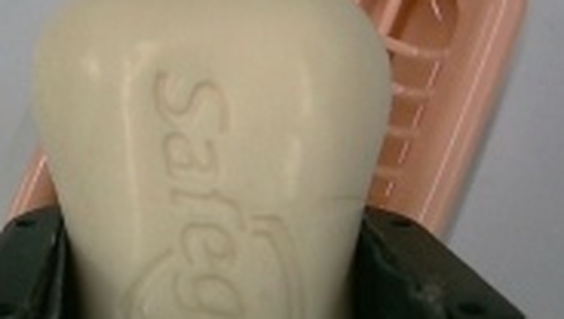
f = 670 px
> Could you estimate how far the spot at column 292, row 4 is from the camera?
About 8.7 centimetres
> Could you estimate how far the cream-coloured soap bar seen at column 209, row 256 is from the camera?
About 8.1 centimetres
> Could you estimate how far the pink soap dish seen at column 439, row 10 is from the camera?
About 17.1 centimetres
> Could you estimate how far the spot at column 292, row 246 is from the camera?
About 8.3 centimetres
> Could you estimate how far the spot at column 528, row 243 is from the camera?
About 17.4 centimetres
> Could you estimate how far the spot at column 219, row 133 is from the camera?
About 8.1 centimetres
